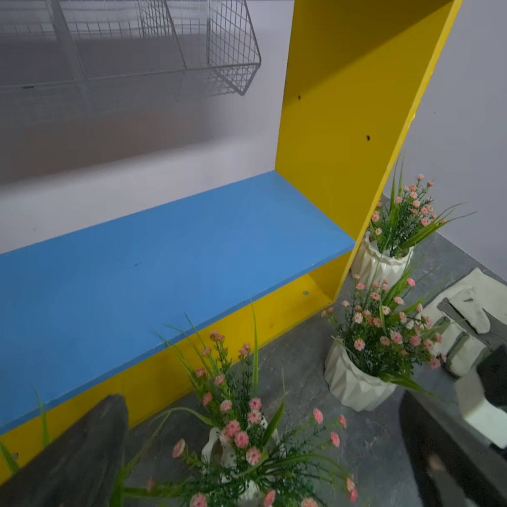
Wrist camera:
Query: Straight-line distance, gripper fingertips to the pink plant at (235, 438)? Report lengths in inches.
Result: 6.2 inches from the fingertips.
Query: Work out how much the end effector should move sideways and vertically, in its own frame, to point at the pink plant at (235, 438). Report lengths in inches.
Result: Move 0.7 inches left and 5.4 inches down.
